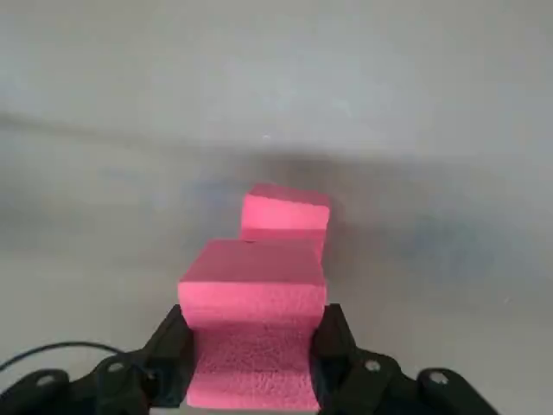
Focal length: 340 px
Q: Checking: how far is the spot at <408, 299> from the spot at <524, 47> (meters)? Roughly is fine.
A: 0.23 meters
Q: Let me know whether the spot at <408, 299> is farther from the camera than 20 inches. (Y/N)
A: N
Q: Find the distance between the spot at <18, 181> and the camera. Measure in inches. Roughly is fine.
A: 12 inches
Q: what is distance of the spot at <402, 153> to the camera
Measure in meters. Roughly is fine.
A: 0.28 meters
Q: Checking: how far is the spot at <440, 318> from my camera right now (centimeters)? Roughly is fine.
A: 31 centimeters
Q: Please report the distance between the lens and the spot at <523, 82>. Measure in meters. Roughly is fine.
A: 0.26 meters
